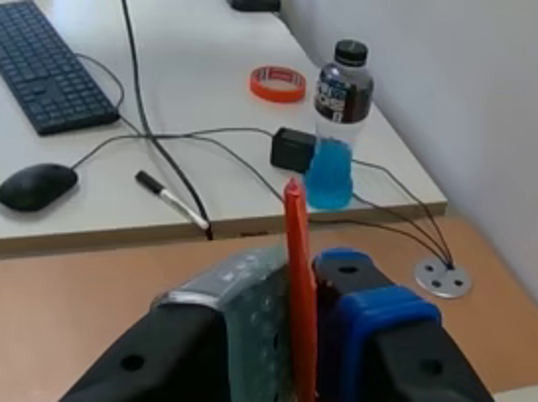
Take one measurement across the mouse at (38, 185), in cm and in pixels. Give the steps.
Physical size ≈ 9.2 cm
Edge pixels: (2, 204), (71, 170)
Size in pixels = √((71 - 2)² + (204 - 170)²) = 77 px
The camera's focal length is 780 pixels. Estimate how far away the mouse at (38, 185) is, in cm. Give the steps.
Depth = focal length × physical size / size in pixels = 780 × 9.2 / 77 = 93.2 cm
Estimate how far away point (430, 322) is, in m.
0.104
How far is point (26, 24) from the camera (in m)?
1.230
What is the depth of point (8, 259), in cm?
85.8
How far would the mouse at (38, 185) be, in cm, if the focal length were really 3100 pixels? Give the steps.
Depth = focal length × physical size / size in pixels = 3100 × 9.2 / 77 = 370.4 cm
